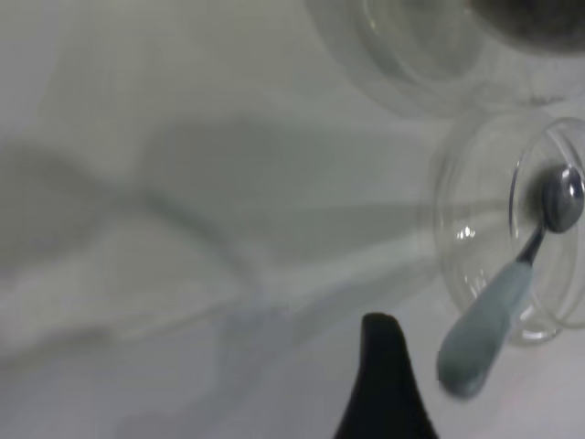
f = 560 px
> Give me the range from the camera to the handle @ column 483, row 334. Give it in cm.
13.5 cm
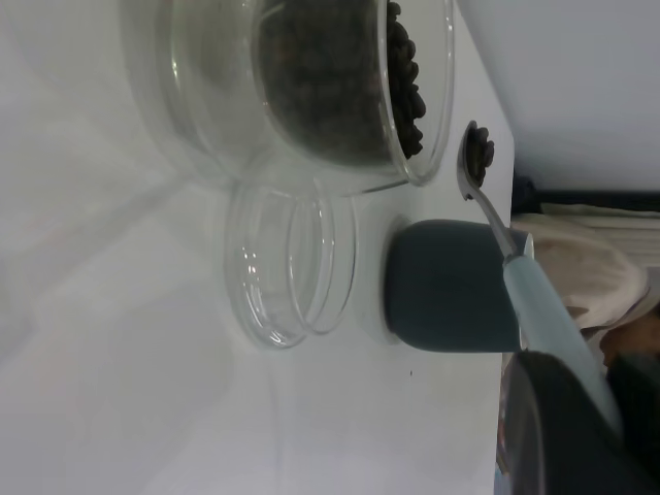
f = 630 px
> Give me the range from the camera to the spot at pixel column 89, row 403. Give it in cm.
18.7 cm
